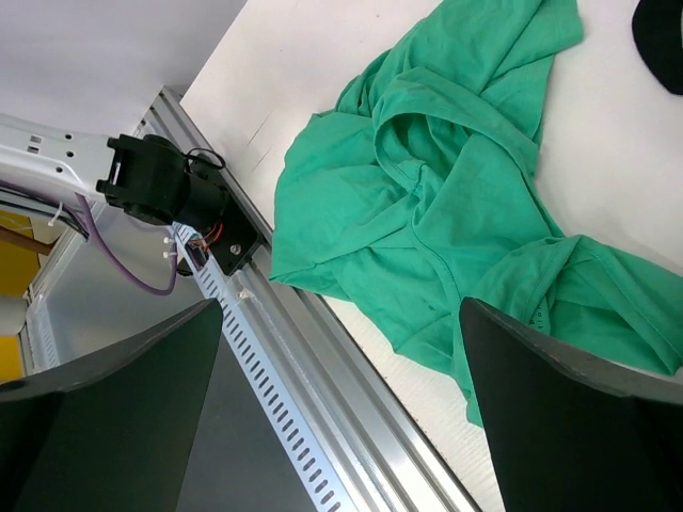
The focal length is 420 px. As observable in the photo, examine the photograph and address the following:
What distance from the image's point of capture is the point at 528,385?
0.097 metres

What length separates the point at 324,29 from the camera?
52.2cm

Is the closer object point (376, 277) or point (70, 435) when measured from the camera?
point (70, 435)

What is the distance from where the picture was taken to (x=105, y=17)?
599mm

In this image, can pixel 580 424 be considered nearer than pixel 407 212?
Yes

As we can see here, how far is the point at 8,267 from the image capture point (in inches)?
96.73

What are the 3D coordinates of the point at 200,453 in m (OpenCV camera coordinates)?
(-0.168, 0.226, 0.486)

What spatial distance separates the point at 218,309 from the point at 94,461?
0.252 ft

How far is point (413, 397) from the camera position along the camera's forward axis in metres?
0.360

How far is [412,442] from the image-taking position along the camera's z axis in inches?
13.82

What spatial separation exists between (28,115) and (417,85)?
61.1 cm

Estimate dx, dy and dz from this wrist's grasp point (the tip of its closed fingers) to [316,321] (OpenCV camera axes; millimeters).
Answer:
(-26, 45, 284)

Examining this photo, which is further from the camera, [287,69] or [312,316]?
[287,69]

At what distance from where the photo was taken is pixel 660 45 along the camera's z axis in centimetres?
30.3

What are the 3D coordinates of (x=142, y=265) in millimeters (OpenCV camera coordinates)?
(-308, 5, 637)

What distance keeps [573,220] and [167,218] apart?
1.303 feet

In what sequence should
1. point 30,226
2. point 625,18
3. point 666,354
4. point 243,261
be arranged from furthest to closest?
point 30,226
point 243,261
point 625,18
point 666,354

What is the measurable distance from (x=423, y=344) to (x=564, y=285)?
0.112 metres

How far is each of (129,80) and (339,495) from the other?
2.239 ft

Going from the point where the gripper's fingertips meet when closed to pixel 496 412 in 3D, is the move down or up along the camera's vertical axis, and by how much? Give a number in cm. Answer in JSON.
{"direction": "down", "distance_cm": 2.5}

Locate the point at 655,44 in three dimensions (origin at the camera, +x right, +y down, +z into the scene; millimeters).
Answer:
(231, -161, 305)

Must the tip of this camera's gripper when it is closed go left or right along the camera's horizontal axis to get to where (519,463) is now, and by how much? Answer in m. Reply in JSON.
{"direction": "right", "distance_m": 0.045}

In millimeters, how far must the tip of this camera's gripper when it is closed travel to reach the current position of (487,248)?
204

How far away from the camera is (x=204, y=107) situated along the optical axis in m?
0.638

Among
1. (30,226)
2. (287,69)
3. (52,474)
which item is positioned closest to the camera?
(52,474)

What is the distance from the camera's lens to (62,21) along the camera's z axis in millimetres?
575

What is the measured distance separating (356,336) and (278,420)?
127 millimetres
